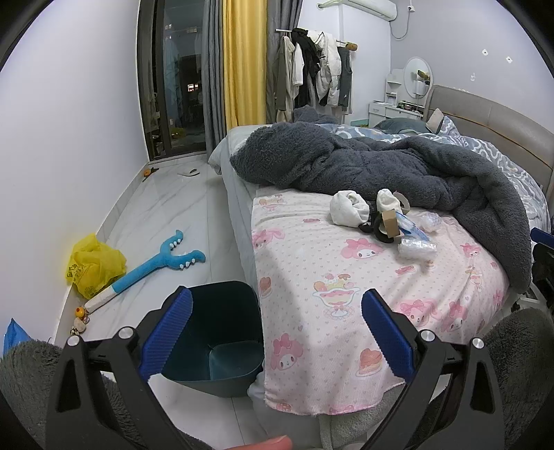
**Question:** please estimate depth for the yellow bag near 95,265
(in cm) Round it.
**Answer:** Approximately 67 centimeters.

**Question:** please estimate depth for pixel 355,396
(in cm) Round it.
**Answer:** Approximately 16 centimeters.

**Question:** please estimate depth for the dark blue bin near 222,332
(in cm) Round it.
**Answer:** Approximately 57 centimeters.

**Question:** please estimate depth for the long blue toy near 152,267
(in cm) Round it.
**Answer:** Approximately 84 centimeters.

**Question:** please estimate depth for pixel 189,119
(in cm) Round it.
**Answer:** Approximately 208 centimeters.

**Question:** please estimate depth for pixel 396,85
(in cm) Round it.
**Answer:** Approximately 189 centimeters.

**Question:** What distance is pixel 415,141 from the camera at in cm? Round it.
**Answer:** Approximately 50 centimeters.

